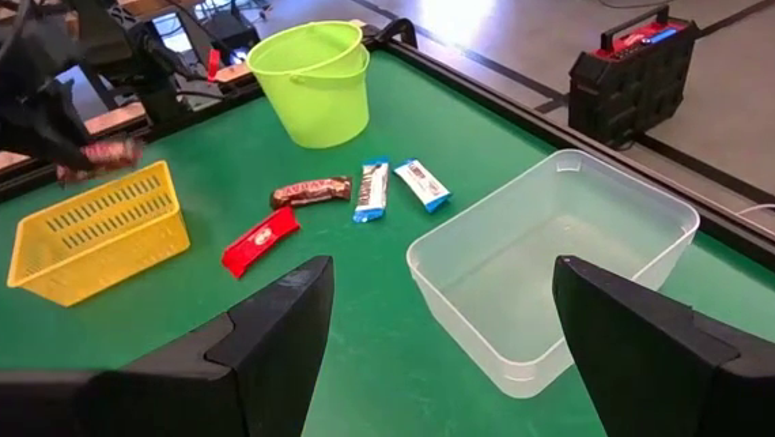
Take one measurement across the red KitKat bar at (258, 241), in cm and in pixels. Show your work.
Physical span ≈ 7.5 cm
Edges: (227, 267), (292, 214)
Span in the image = √((292 − 227)² + (267 − 214)²) = 84 px
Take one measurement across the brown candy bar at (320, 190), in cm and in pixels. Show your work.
Physical span ≈ 7.7 cm
Edges: (271, 196), (351, 187)
Span in the image = √((351 − 271)² + (196 − 187)²) = 81 px
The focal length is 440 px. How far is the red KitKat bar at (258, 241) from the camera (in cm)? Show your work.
Depth = focal length × physical span ÷ span in the image = 440 × 7.5 ÷ 84 = 39.3 cm
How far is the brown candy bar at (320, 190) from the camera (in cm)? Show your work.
Depth = focal length × physical span ÷ span in the image = 440 × 7.7 ÷ 81 = 41.8 cm
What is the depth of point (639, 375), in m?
0.074
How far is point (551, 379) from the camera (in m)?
0.283
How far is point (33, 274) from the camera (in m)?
0.375
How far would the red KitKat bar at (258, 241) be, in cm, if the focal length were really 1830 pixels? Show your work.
Depth = focal length × physical span ÷ span in the image = 1830 × 7.5 ÷ 84 = 163.4 cm
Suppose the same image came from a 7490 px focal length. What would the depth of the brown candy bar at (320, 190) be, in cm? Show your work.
Depth = focal length × physical span ÷ span in the image = 7490 × 7.7 ÷ 81 = 712.0 cm
